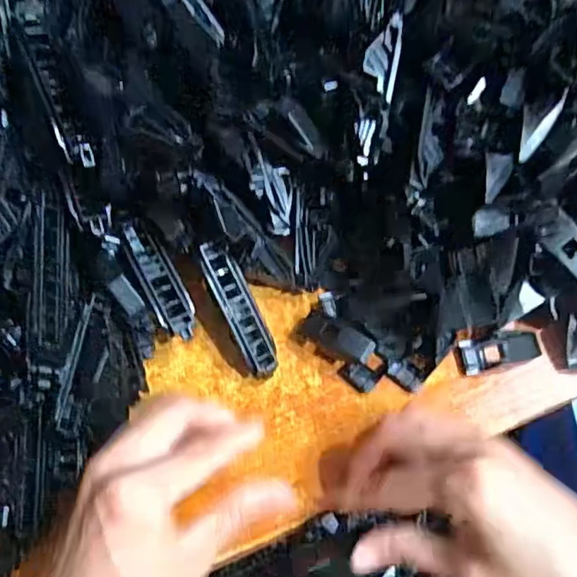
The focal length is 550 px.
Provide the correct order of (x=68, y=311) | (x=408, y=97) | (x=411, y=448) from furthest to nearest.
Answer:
1. (x=408, y=97)
2. (x=68, y=311)
3. (x=411, y=448)

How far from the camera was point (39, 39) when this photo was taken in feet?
0.942

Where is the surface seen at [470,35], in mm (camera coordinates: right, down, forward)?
(90, -124, 305)

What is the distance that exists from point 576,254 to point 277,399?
0.553 ft

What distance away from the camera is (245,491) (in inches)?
8.98

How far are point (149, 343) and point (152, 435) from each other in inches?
2.98

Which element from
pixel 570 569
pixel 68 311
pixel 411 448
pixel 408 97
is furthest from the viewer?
pixel 408 97

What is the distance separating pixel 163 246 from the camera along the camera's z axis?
0.976ft

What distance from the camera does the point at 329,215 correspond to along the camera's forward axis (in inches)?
12.25

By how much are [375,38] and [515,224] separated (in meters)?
0.121

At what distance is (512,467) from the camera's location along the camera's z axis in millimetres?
225

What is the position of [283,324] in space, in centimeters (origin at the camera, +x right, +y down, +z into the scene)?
(-0.3, 2.2, 31.7)

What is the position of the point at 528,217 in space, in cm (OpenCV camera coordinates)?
(12.0, -3.3, 29.3)

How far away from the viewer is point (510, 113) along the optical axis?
290mm

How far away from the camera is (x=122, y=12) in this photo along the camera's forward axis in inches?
11.43

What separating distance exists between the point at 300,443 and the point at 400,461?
0.198 feet

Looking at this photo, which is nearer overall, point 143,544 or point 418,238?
point 143,544

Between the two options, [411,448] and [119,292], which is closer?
[411,448]

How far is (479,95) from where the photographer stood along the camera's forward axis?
295mm

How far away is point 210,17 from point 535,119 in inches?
6.70

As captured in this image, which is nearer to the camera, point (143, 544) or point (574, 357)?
point (143, 544)

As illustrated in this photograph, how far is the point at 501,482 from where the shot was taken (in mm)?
213

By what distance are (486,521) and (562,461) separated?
437mm
